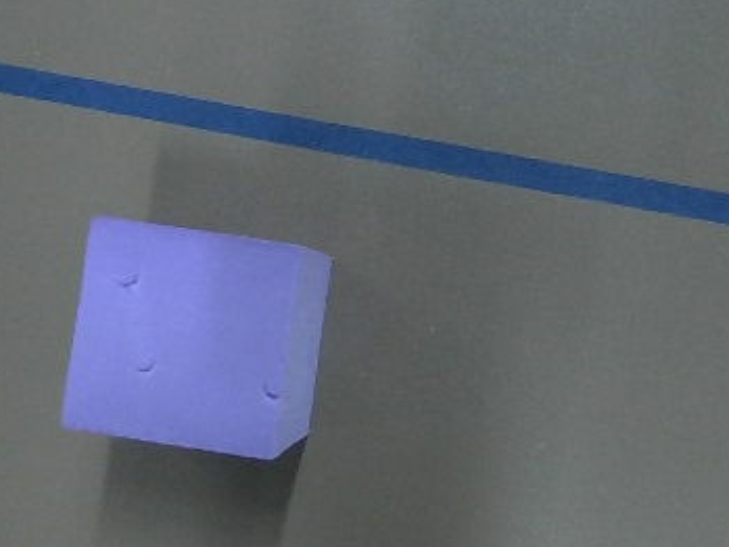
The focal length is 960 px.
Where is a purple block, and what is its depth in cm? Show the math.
Location: (197, 324)
Opposite edges: (181, 445), (212, 234)
Size in pixels = sqrt((212 - 181)**2 + (445 - 234)**2) = 213 px
Actual size ~ 5.9 cm
Distance from the camera = focal length * actual size / size in pixels = 960 * 5.9 / 213 = 26.6 cm
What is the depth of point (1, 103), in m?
0.338
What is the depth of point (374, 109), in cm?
32.7
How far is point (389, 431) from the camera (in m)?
0.324
